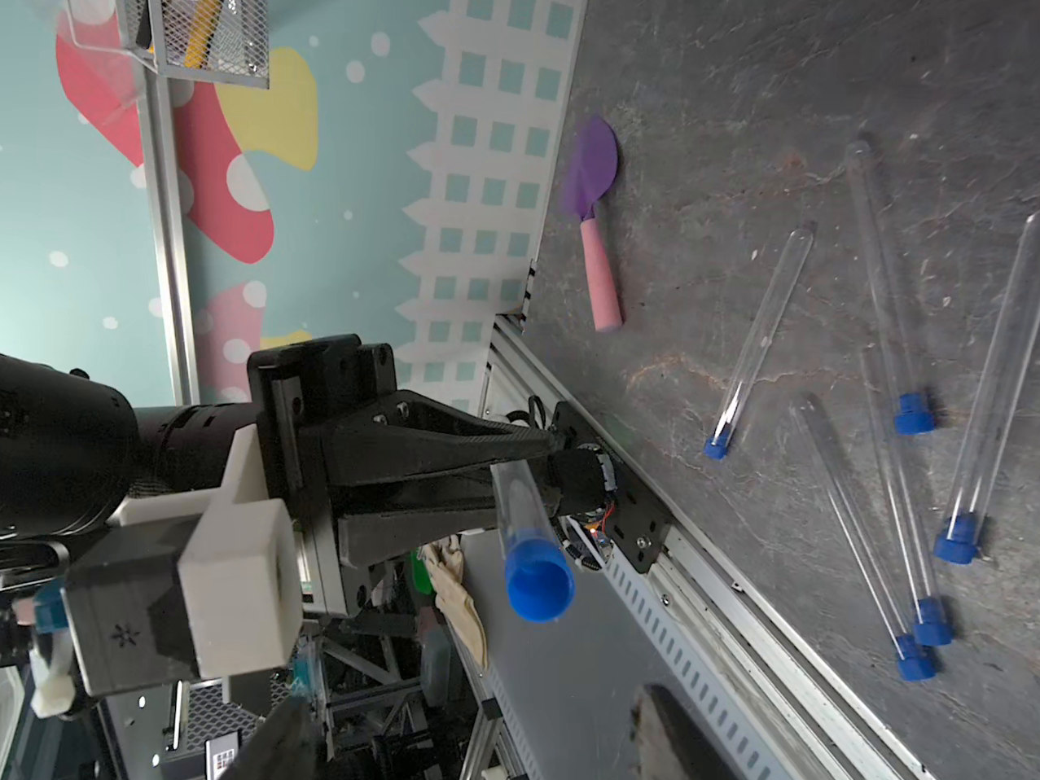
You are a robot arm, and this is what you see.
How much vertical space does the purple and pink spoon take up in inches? 1.1
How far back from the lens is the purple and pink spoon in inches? 21.3
